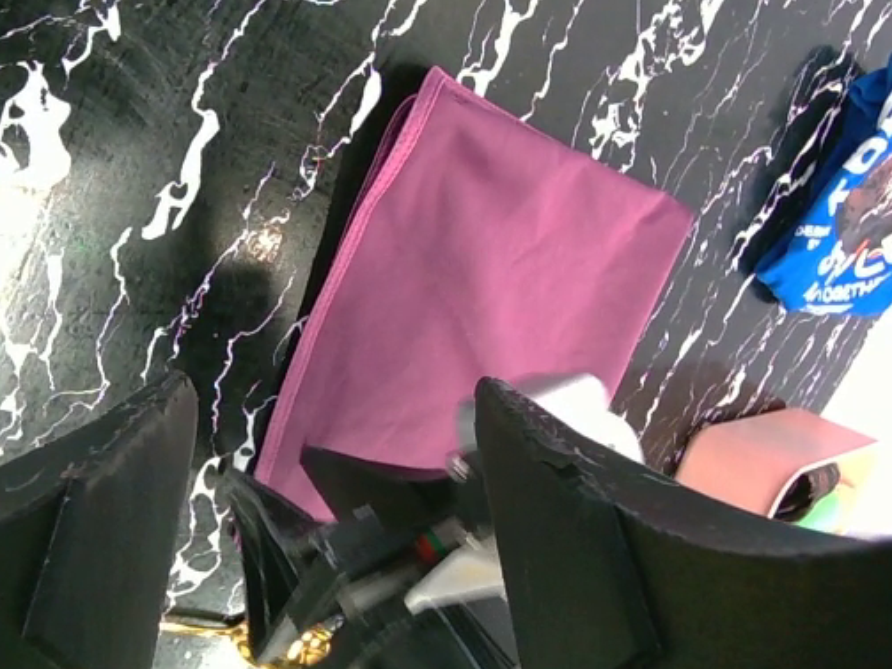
How far in the gripper's pointing direction does the fabric at x=500, y=254 lie beyond the fingertips?
A) 17.1 cm B) 137.2 cm C) 34.3 cm D) 68.6 cm

A) 17.1 cm

